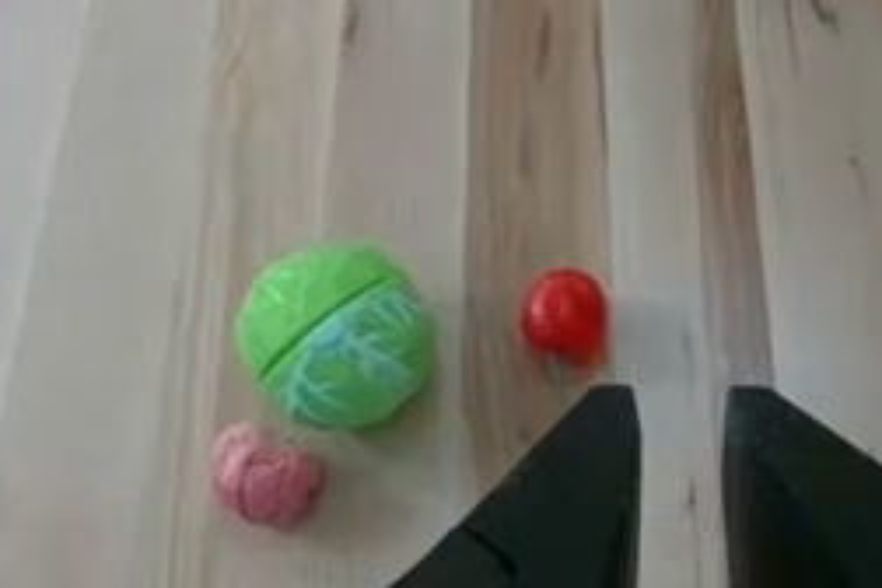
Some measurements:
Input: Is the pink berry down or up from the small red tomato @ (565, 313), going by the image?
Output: down
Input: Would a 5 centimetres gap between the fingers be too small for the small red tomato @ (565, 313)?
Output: No.
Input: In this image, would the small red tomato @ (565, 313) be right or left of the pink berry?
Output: right
